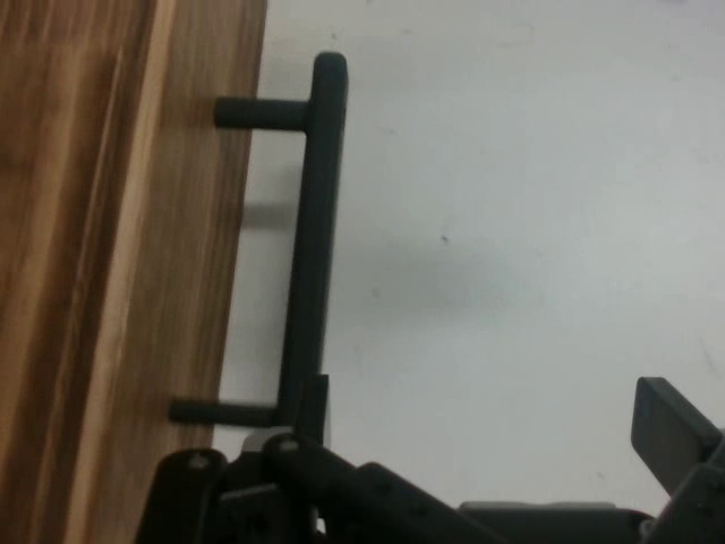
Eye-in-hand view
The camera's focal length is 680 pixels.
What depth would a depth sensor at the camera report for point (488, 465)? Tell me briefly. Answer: Maybe 32.0 cm.
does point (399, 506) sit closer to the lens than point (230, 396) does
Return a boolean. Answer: True
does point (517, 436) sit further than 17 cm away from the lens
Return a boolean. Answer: True
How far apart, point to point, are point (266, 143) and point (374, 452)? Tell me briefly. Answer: My estimate is 17.2 cm.
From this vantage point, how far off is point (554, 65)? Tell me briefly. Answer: Roughly 36.6 cm from the viewpoint.
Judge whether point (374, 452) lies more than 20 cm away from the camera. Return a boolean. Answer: True
